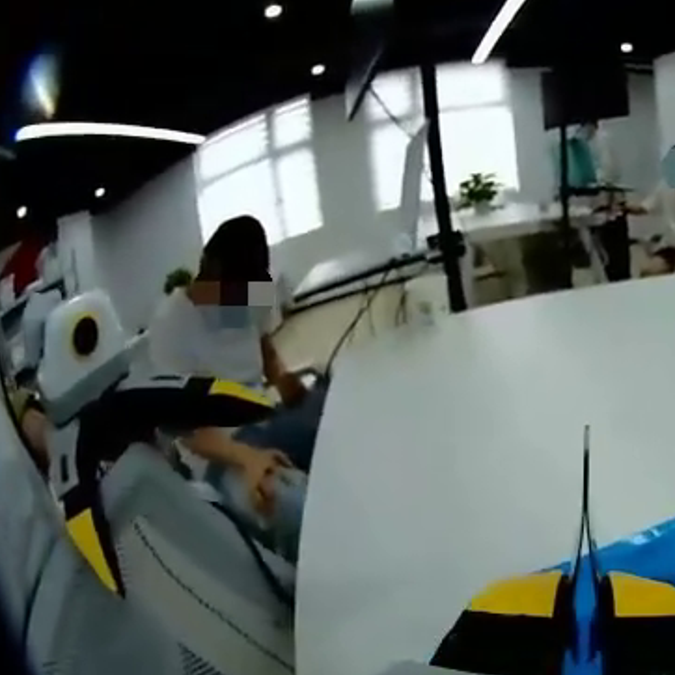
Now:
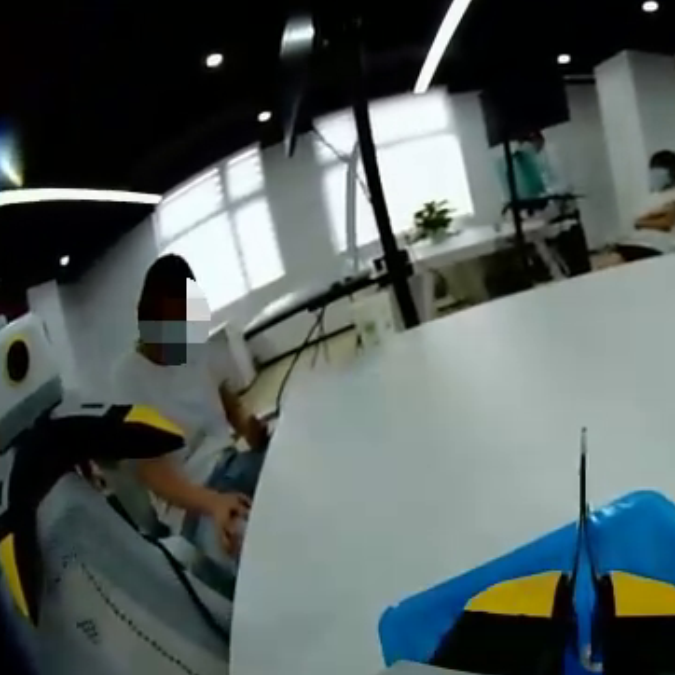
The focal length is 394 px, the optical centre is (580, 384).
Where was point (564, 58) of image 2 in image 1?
[626, 47]
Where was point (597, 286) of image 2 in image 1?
[639, 294]
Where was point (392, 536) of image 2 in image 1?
[456, 522]
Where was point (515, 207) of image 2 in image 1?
[564, 193]
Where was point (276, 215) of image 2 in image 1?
[320, 167]
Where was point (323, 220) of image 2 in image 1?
[367, 177]
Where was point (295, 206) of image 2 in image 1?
[340, 159]
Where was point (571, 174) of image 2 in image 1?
[620, 162]
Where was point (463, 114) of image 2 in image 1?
[519, 89]
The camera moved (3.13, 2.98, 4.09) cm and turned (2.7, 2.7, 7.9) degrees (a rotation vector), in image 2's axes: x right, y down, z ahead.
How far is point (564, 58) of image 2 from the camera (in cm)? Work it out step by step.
Match in image 1: (626, 47)
Lens distortion: too large to triangulate
Estimated depth ≈ 320.3 cm
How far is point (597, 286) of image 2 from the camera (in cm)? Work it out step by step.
Match in image 1: (639, 294)
Lens distortion: small
With the camera's turn undone = (639, 294) rotated by (-2.7, -2.7, -7.9) degrees = (608, 308)
Parallax in y = 308 − 286 = 22 px
Pixels from centre = 308 − 384 = -76 px
Depth = (focal length × move down − pixels from centre × move ahead) / parallax = (394 × 2.98 − (-76) × 4.09) / 22 = (1174.12 − (-310.84)) / 22 = 1484.96 / 22 = 67.5 cm
